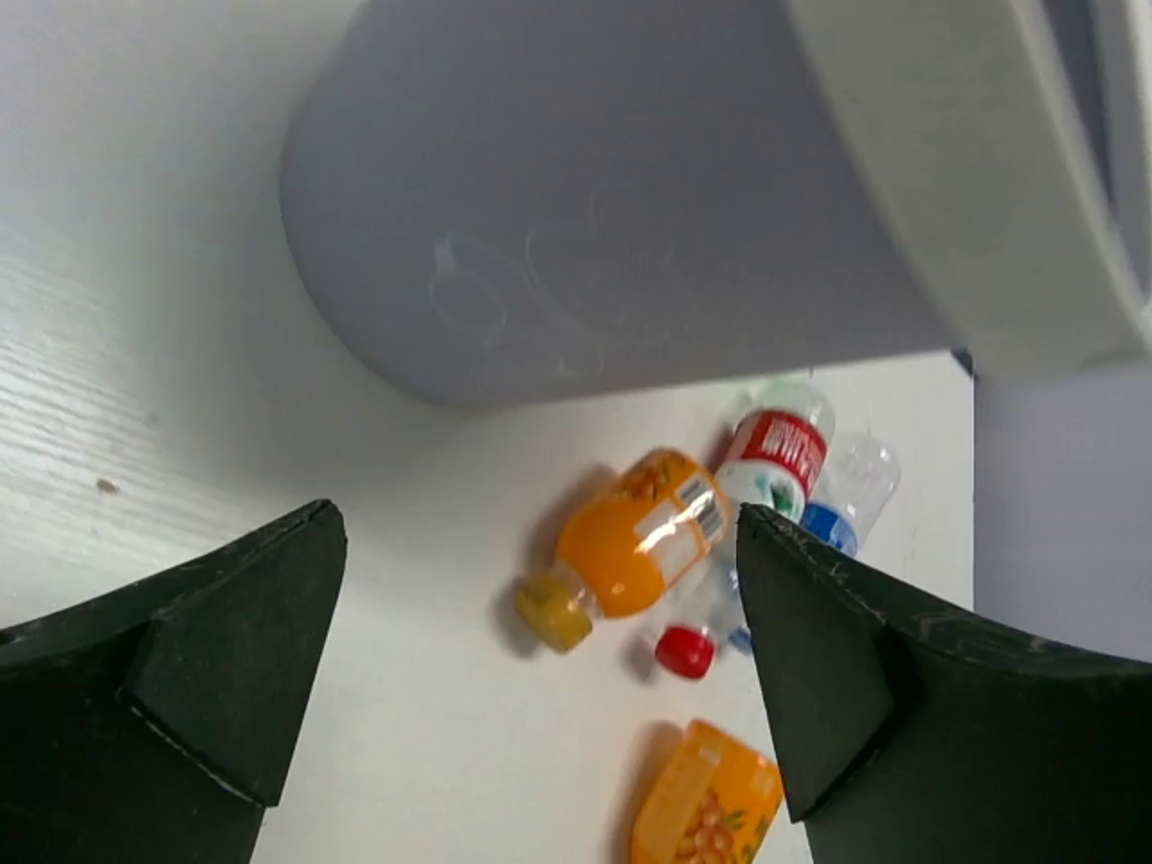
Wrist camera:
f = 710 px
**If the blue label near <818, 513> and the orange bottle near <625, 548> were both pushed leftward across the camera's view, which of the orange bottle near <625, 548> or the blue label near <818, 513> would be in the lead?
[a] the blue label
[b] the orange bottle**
[b]

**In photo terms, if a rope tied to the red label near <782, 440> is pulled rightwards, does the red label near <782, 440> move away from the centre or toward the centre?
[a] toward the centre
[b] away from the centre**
[b]

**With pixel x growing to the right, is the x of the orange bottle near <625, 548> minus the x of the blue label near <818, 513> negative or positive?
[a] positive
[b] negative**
[b]

